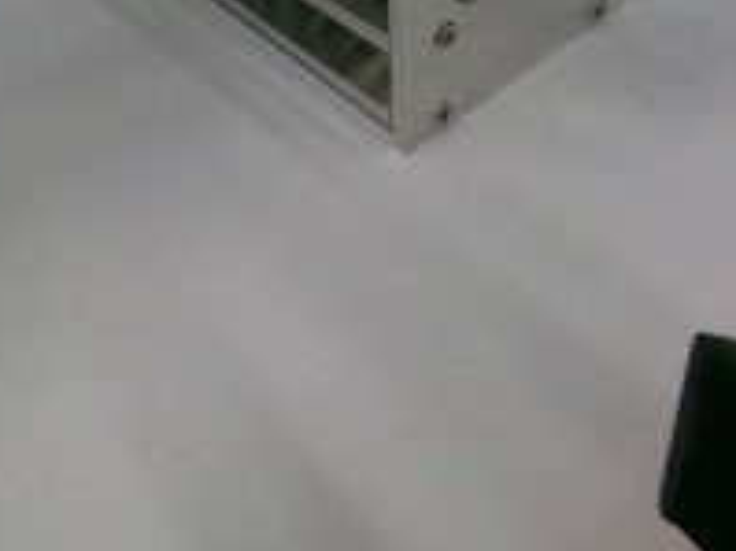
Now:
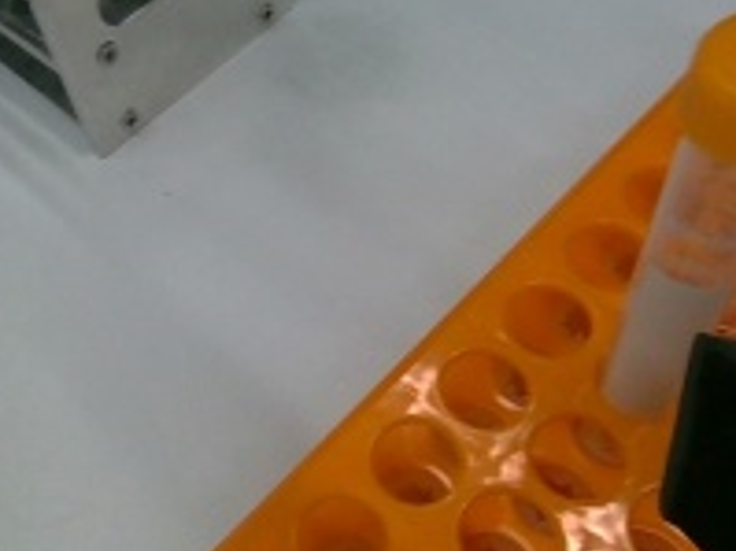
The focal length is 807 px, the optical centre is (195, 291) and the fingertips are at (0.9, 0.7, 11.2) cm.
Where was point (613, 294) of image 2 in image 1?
out of view
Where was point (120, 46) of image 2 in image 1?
[459, 28]
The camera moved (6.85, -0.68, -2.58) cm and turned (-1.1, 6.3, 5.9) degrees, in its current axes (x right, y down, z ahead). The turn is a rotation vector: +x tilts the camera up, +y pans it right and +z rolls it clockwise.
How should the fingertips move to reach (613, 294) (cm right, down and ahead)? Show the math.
Same point in image 1: out of view, so can't triangulate
Depth ≈ 17.8 cm
Right of the camera = (x − centre x) × depth / focal length = (613 − 195) × 17.8 / 807 = 9.2 cm
Down from the camera = (y − centre y) × depth / focal length = (294 − 291) × 17.8 / 807 = 0.1 cm
From the fingertips = (right, down, depth) − fingertips = (9.2, 0.1, 17.8) − (0.9, 0.7, 11.2) = (8.3, -0.6, 6.6) cm
Between the fingers? no
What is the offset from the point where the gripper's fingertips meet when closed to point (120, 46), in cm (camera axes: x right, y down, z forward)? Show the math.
Same point in image 1: (459, 28)
Lens distortion: small
With the camera's turn undone = (459, 28) rotated by (1.1, -6.3, -5.9) degrees = (337, -3)
Shift in x = 337 − 120 = 217 px
Pixels from centre = 337 − 195 = 142 px
Depth = (focal length × move right − pixels from centre × move ahead) / shift = (807 × 6.85 − 142 × (-2.58)) / 217 = (5527.95 − (-366.36)) / 217 = 5894.31 / 217 = 27.2 cm
Right of the camera = (x − centre x) × depth / focal length = (120 − 195) × 27.2 / 807 = -2.5 cm
Down from the camera = (y − centre y) × depth / focal length = (46 − 291) × 27.2 / 807 = -8.3 cm
From the fingertips = (right, down, depth) − fingertips = (-2.5, -8.3, 27.2) − (0.9, 0.7, 11.2) = (-3.4, -9.0, 16.0) cm
Between the fingers? no
